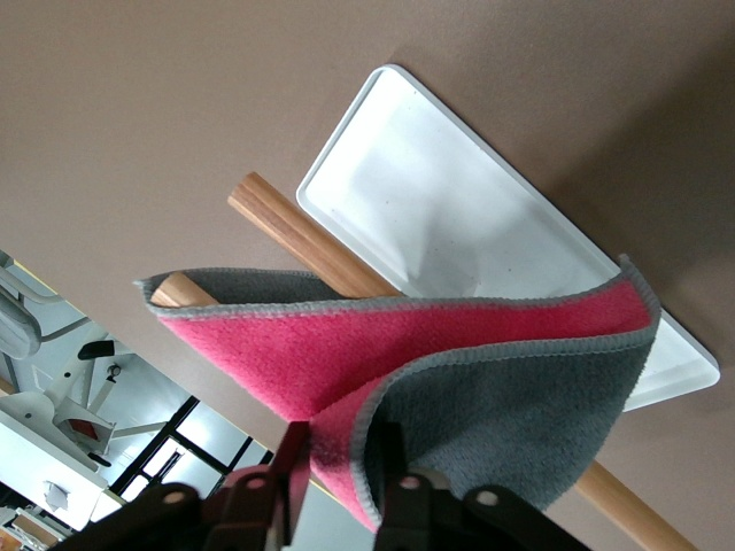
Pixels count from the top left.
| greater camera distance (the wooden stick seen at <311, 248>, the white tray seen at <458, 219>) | white tray |
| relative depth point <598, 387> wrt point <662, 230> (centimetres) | -5.4 |
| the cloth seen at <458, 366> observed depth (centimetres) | 14.6 |
